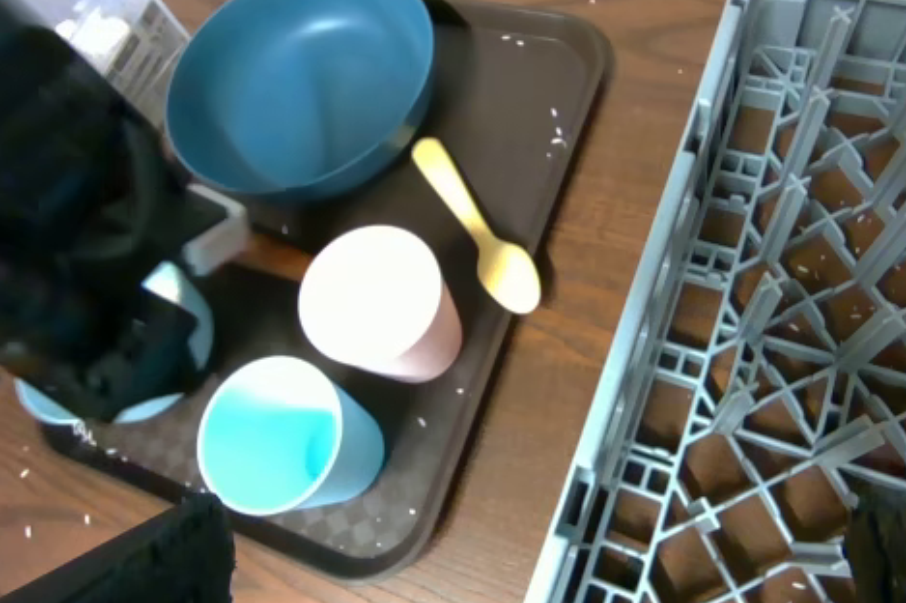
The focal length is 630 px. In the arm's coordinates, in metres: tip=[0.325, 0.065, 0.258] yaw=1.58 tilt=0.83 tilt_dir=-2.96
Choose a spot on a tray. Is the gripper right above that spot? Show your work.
Tray: at (522, 58)
Spot straight below the gripper: (614, 565)
Gap right in the image ≈ -0.054 m
Gap up in the image ≈ 0.352 m
Image right, in the arm's axes = (cos(yaw), sin(yaw)) = (cos(1.58), sin(1.58)) = (-0.009, 1.000)
Image up, in the arm's axes = (-sin(yaw), cos(yaw)) = (-1.000, -0.009)
Move = gap right * image right + gap up * image up = -0.054 * (-0.009, 1.000) + 0.352 * (-1.000, -0.009) = (-0.352, -0.057) m
Goal = tip + move = (0.325, 0.065) + (-0.352, -0.057) = (-0.027, 0.008) m
Distance to move = sqrt((-0.352)^2 + (-0.057)^2) = 0.357 m
Lined up (within 0.02 m)? 0.357 >= 0.02, so no
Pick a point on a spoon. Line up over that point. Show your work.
Spoon: at (505, 263)
Spot straight below the gripper: (614, 565)
Gap right in the image ≈ -0.059 m
Gap up in the image ≈ 0.173 m
Image right, in the arm's axes = (cos(yaw), sin(yaw)) = (cos(1.58), sin(1.58)) = (-0.009, 1.000)
Image up, in the arm's axes = (-sin(yaw), cos(yaw)) = (-1.000, -0.009)
Move = gap right * image right + gap up * image up = -0.059 * (-0.009, 1.000) + 0.173 * (-1.000, -0.009) = (-0.172, -0.061) m
Goal = tip + move = (0.325, 0.065) + (-0.172, -0.061) = (0.153, 0.004) m
Distance to move = sqrt((-0.172)^2 + (-0.061)^2) = 0.182 m
Lined up before the move (within 0.02 m)? 0.182 >= 0.02, so no
